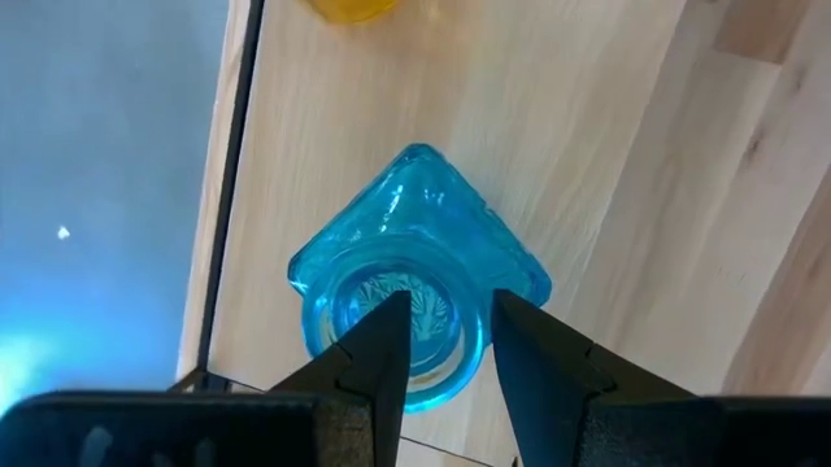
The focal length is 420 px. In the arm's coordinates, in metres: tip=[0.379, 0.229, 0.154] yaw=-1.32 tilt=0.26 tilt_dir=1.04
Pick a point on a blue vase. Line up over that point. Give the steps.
Blue vase: pixel (413, 215)
Where the gripper would land: (457, 310)
Offset right in the image ≈ -0.012 m
Offset up in the image ≈ 0.024 m
Image right, in the arm's axes = (cos(yaw), sin(yaw)) = (cos(-1.32), sin(-1.32)) = (0.248, -0.969)
Image up, in the arm's axes = (-sin(yaw), cos(yaw)) = (0.969, 0.248)
Move = offset right × image right + offset up × image up = -0.012 × (0.248, -0.969) + 0.024 × (0.969, 0.248) = (0.020, 0.018) m
New position = tip + move = (0.379, 0.229) + (0.020, 0.018) = (0.399, 0.247) m
Distance to move = √(0.020² + 0.018²) = 0.027 m
Lined up to begin with (within 0.02 m)? 0.027 ≥ 0.02, so no
